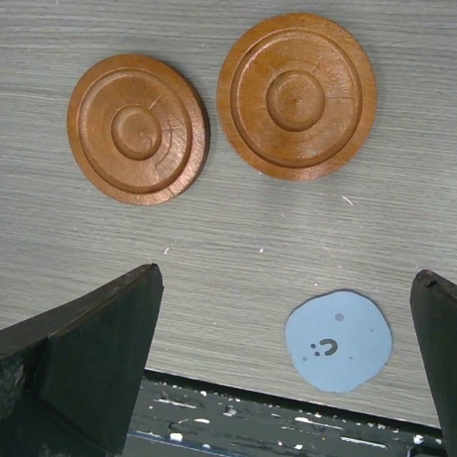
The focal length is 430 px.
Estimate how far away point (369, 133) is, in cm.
29.6
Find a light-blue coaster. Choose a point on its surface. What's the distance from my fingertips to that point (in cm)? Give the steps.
Where the fingertips would meet: at (283, 276), depth ≈ 14.9 cm
Light-blue coaster: at (336, 325), depth ≈ 33.6 cm
Ahead = object depth - fingertip depth = 33.6 - 14.9 = 18.7 cm
Right of the fingertips ≈ 3.8 cm
Down from the fingertips ≈ 6.1 cm
Straight-line distance = sqrt(ahead^2 + right^2 + down^2) = sqrt(18.7^2 + 3.8^2 + 6.1^2) = 20.0 cm
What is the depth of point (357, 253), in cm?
32.0
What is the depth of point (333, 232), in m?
0.319
